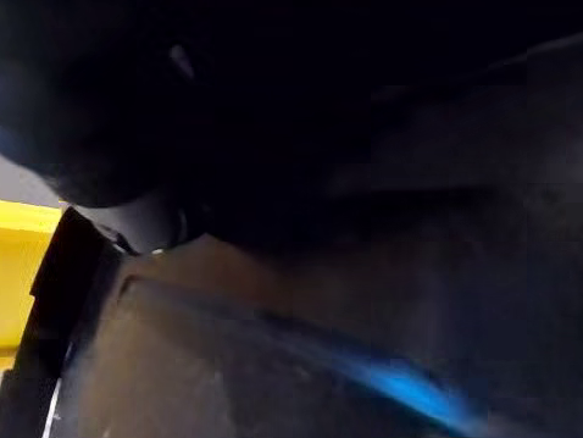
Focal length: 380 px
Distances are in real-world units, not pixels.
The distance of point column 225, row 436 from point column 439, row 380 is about 7 cm.
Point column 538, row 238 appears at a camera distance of 8 cm.
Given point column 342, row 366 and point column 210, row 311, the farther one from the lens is point column 210, row 311.
